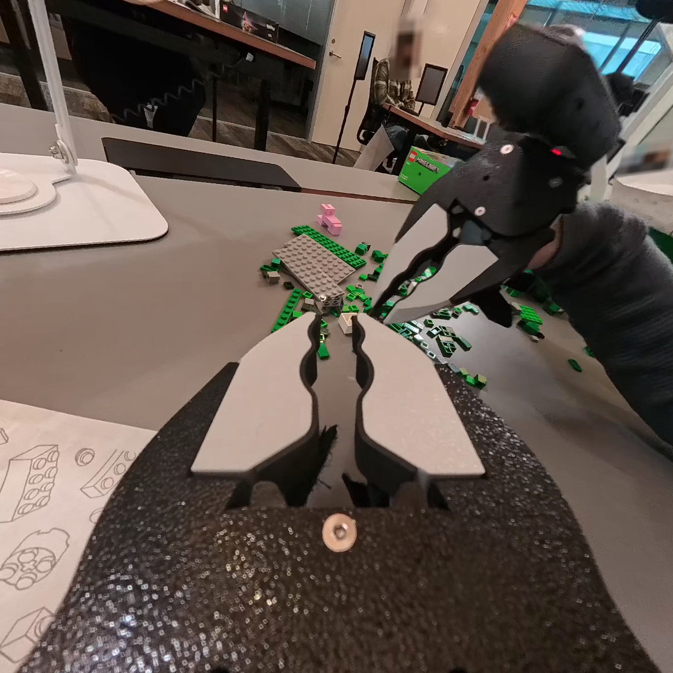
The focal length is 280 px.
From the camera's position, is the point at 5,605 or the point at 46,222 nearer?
the point at 5,605

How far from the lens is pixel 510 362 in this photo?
295 mm

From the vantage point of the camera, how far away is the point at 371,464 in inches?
2.87

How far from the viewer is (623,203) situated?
1.438 feet

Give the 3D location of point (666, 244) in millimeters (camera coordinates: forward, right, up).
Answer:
(421, 492, 138)

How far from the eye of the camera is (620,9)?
384.0 cm

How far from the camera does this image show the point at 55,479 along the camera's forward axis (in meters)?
0.117

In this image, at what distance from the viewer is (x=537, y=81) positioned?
0.371ft

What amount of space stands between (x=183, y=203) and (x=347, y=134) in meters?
4.652

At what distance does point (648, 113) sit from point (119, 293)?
8.069m

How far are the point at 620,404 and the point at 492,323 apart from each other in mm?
150

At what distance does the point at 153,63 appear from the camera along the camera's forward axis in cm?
119.7

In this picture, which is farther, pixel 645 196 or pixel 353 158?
pixel 353 158

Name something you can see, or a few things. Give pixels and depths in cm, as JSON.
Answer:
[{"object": "green lego box", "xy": [422, 171], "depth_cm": 65.2}, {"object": "pink lego pig", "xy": [329, 218], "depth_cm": 37.8}, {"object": "printed instruction sheet", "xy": [36, 491], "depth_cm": 11.3}, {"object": "grey table", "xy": [109, 309], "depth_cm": 19.2}]

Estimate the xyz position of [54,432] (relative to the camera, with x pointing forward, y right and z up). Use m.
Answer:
(0.126, -0.126, -0.043)

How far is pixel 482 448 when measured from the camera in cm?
6.8

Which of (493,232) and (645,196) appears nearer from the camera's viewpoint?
(493,232)

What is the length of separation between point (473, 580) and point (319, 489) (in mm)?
122
